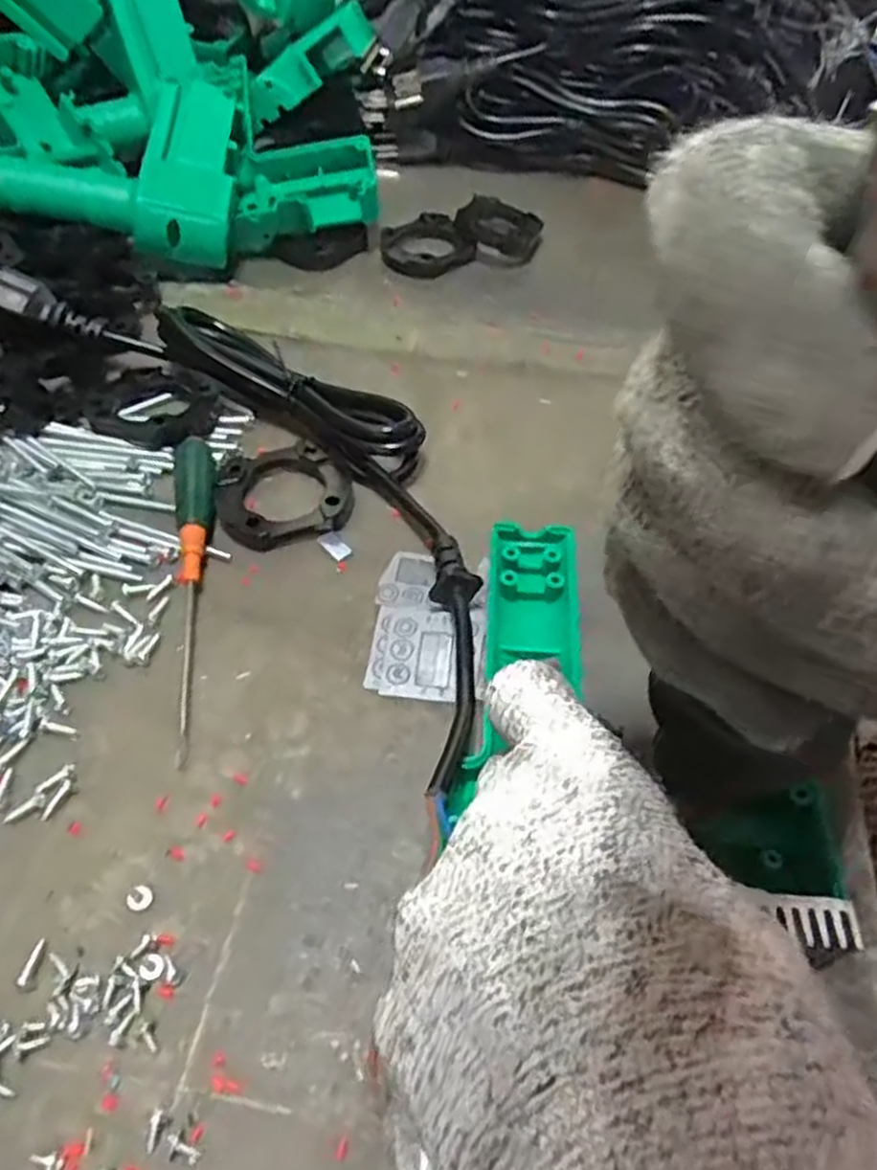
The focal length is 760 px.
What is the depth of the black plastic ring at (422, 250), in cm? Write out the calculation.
Opposite edges: (379, 247), (476, 247)
True size across the line of sight ≈ 6.0 cm
Apparent size = 476 - 379 = 97 px
Distance from the camera = focal length * true size / apparent size = 760 * 6.0 / 97 = 47.0 cm
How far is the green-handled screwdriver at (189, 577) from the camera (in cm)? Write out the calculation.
Opposite edges: (183, 441), (183, 767)
True size across the line of sight ≈ 12.9 cm
Apparent size = 767 - 441 = 326 px
Distance from the camera = focal length * true size / apparent size = 760 * 12.9 / 326 = 30.1 cm
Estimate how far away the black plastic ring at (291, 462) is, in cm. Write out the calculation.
Opposite edges: (216, 496), (354, 496)
True size across the line of sight ≈ 6.1 cm
Apparent size = 354 - 216 = 138 px
Distance from the camera = focal length * true size / apparent size = 760 * 6.1 / 138 = 33.6 cm
